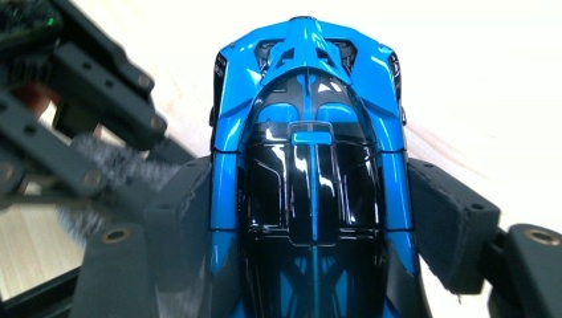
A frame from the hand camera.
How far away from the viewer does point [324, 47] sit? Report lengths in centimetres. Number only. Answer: 9.5
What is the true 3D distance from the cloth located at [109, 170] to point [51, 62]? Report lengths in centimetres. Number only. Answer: 4.8
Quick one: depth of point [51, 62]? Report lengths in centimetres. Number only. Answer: 11.0
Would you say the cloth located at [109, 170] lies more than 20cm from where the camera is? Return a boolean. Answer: False
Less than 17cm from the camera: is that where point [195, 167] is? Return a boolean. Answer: True
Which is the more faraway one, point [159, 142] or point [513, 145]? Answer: point [513, 145]
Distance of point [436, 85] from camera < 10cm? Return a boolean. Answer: False
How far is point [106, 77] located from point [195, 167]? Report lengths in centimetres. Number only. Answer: 6.9
